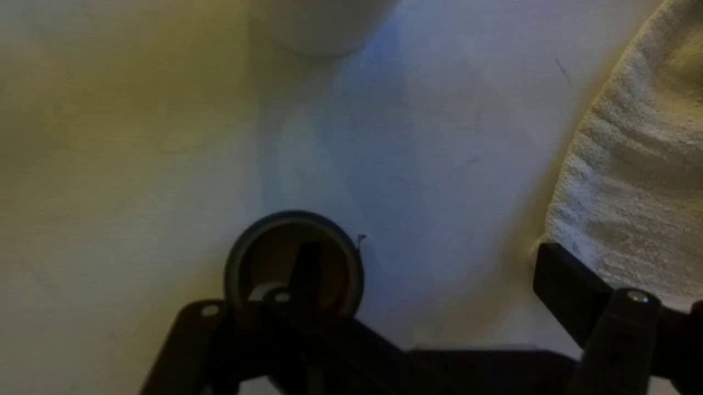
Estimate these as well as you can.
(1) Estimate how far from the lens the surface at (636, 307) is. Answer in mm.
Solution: around 109 mm
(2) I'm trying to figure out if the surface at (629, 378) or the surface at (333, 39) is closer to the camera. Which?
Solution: the surface at (629, 378)
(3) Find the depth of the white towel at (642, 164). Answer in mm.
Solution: around 169 mm
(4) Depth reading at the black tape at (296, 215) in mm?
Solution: around 157 mm
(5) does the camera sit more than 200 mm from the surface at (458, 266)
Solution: no
